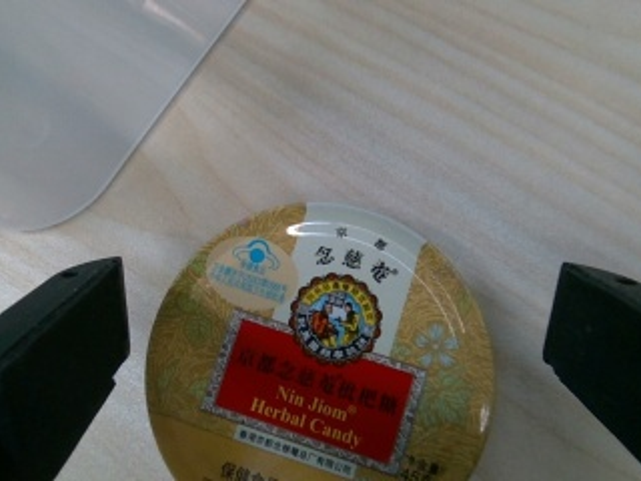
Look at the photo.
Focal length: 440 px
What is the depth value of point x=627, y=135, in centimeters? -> 12.0 centimeters
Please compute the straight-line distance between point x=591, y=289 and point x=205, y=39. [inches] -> 4.3 inches
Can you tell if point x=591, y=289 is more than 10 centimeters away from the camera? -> no
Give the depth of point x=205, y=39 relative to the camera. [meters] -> 0.119 meters
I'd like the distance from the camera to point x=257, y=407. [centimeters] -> 8.6 centimeters
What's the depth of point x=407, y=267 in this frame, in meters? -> 0.090 meters
